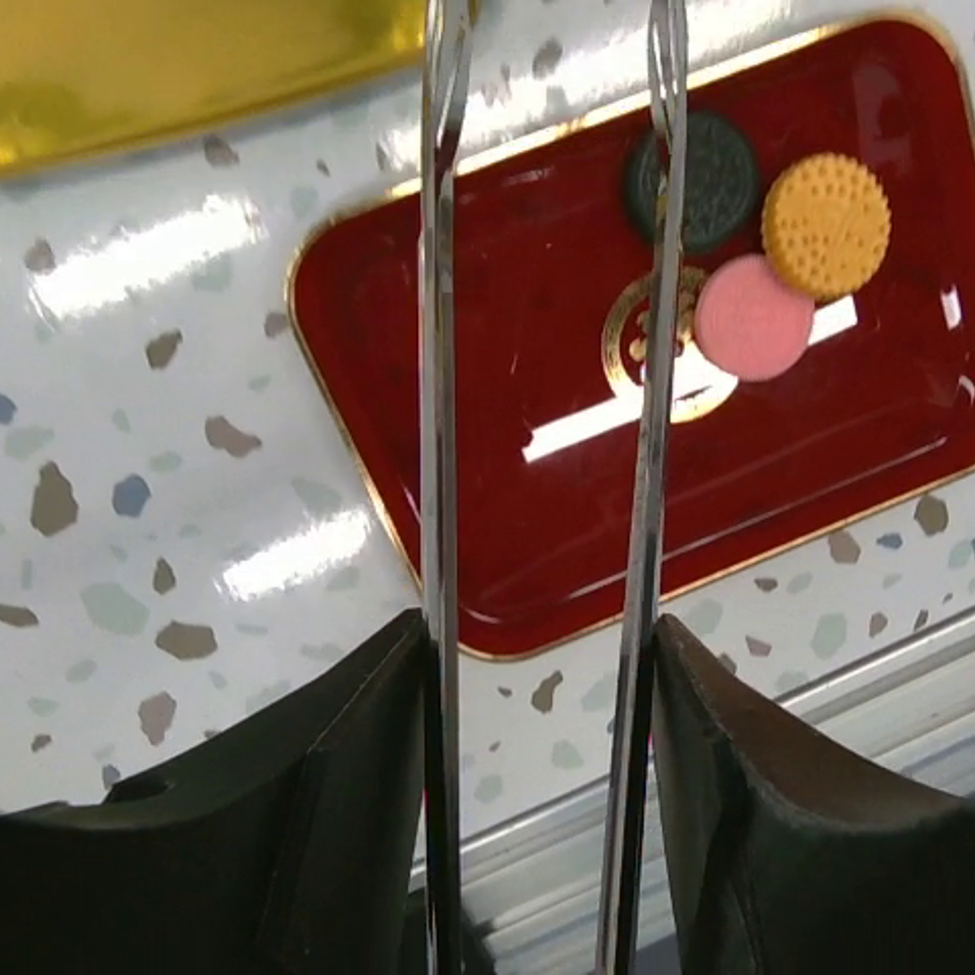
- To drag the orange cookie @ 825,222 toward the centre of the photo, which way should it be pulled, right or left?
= left
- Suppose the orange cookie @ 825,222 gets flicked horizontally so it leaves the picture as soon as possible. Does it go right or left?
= right
